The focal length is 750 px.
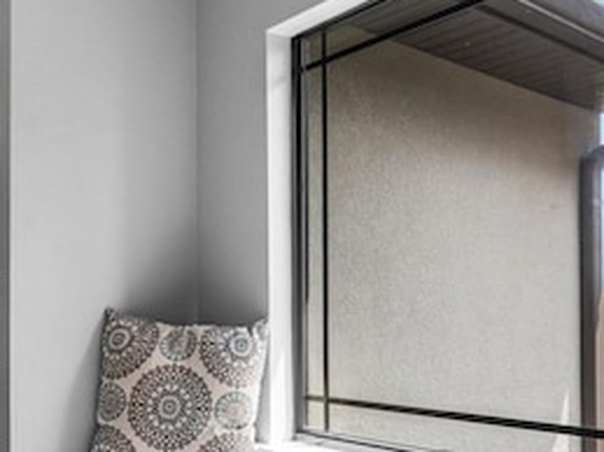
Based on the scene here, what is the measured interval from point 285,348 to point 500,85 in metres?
0.90

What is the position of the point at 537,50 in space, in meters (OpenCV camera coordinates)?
(0.54, -0.40, 1.87)

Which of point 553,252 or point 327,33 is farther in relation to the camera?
point 327,33

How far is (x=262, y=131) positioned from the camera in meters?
2.22

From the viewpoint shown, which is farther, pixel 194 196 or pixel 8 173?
pixel 194 196

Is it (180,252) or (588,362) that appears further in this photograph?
(180,252)

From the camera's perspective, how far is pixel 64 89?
84.0 inches

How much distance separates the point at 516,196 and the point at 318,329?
68cm

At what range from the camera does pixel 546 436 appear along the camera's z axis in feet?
5.47

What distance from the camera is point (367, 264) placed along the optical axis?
2.13m

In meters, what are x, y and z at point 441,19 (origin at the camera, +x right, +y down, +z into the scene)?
(0.34, -0.51, 2.01)

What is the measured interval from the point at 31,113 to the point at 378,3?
0.98 m

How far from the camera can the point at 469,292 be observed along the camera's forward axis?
191cm

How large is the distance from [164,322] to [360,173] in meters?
0.75

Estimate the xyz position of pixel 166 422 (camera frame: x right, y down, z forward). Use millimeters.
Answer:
(-368, 536, 1969)

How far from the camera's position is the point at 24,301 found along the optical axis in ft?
6.50

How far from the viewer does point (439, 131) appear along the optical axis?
6.88 ft

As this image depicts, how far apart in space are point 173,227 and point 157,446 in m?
0.71

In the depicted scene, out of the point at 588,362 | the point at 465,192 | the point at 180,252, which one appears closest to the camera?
the point at 588,362

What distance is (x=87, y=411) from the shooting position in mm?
2064

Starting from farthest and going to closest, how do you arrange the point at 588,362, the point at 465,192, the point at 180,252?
1. the point at 180,252
2. the point at 465,192
3. the point at 588,362

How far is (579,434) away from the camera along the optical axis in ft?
5.21

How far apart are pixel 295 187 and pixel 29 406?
38.6 inches
